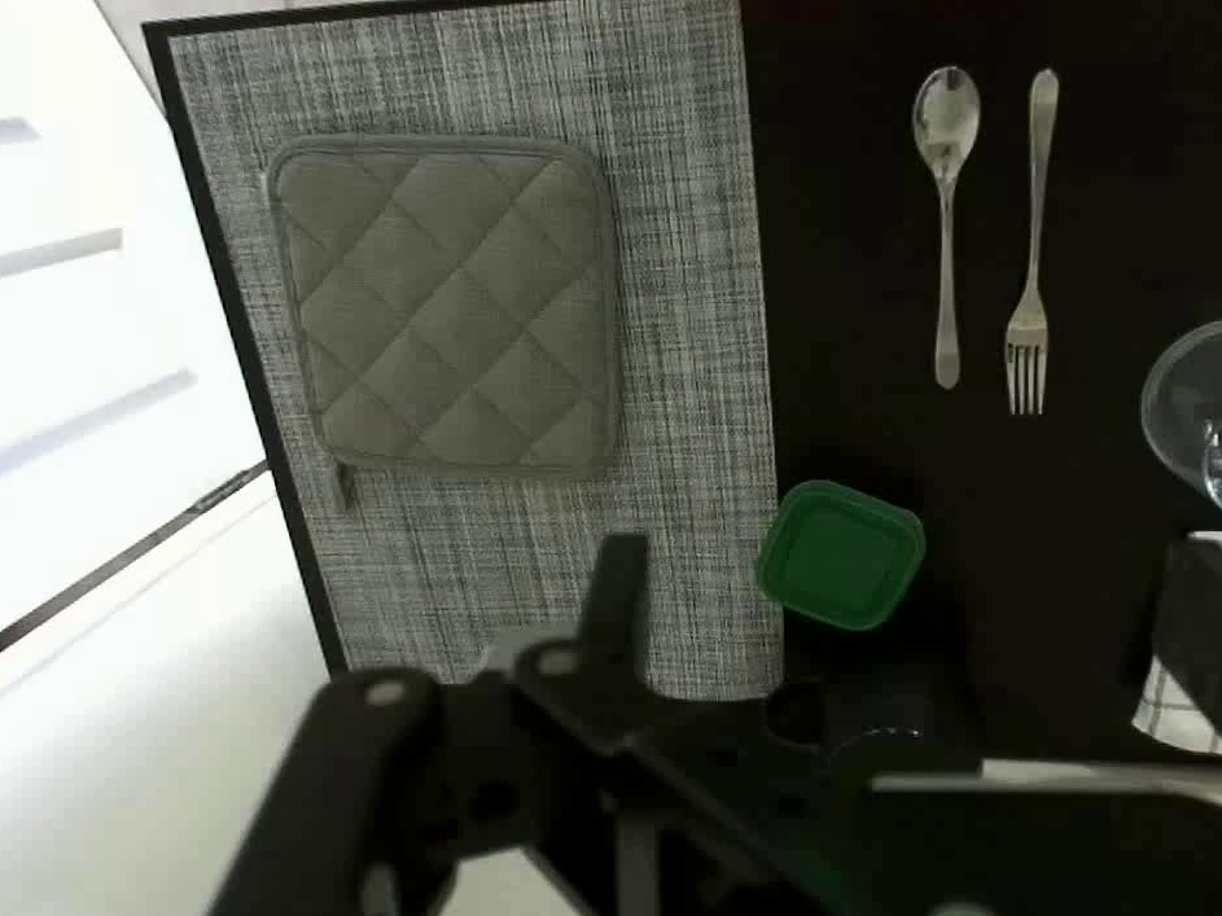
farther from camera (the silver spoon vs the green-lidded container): The green-lidded container
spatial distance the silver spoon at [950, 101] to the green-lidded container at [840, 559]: 0.263 m
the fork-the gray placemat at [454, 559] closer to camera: The fork
